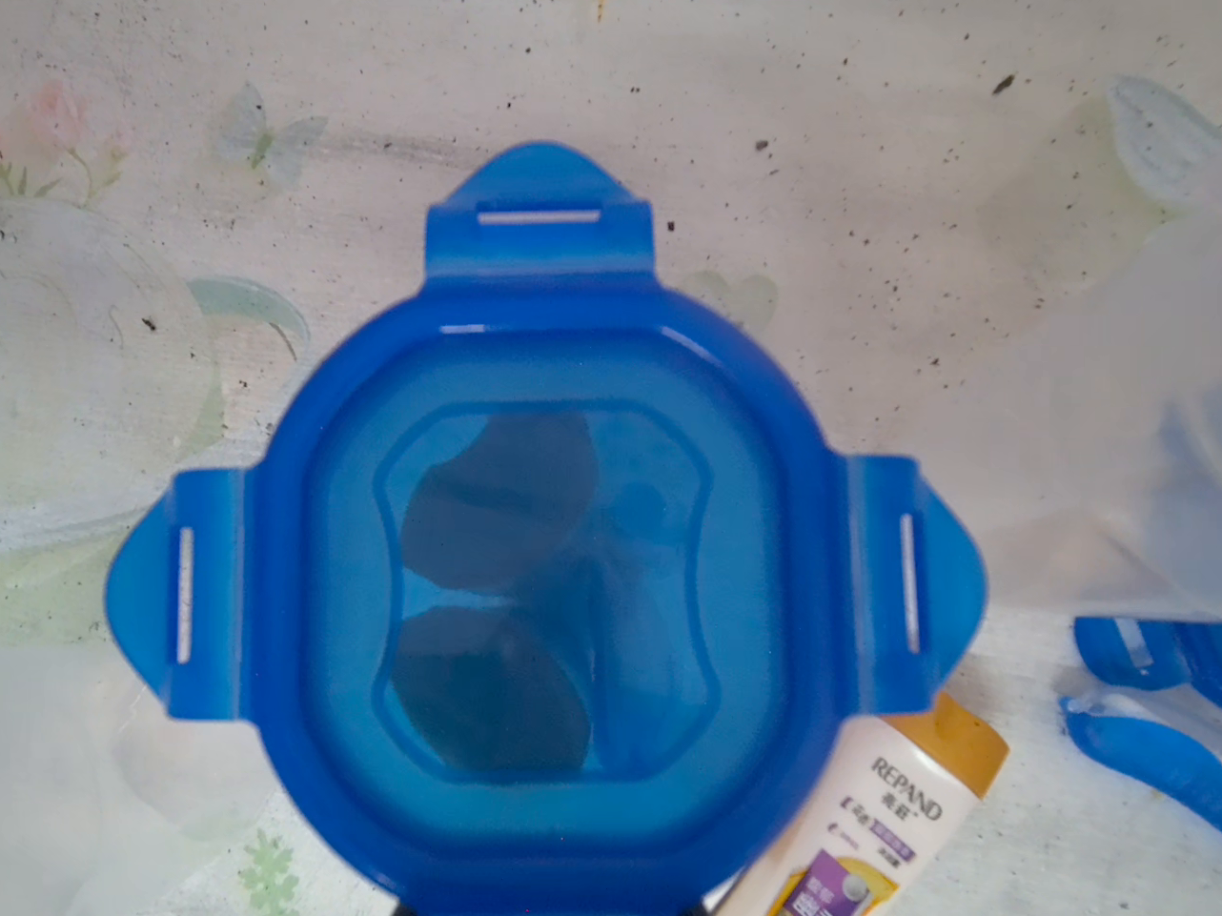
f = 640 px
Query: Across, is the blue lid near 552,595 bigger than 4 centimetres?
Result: Yes.
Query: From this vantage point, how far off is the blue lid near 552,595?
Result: 9.0 centimetres.
